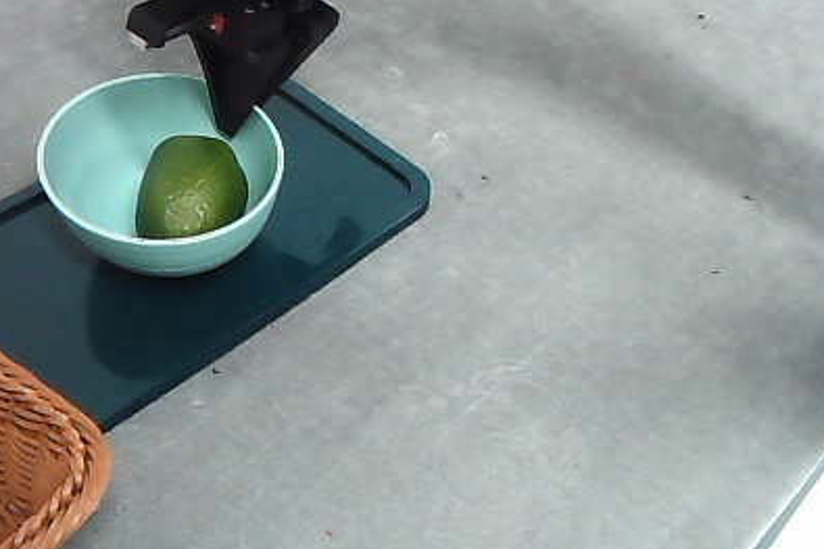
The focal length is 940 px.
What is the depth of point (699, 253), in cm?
56.3
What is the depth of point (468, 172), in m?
0.593
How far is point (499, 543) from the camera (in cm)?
43.7
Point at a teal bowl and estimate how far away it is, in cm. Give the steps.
Position in the image: (97, 140)
Edge pixels: (52, 119), (263, 225)
Size in the image = √((263 - 52)² + (225 - 119)²) = 236 px
Actual size ≈ 11.9 cm
Depth = focal length × actual size / size in the image = 940 × 11.9 / 236 = 47.4 cm
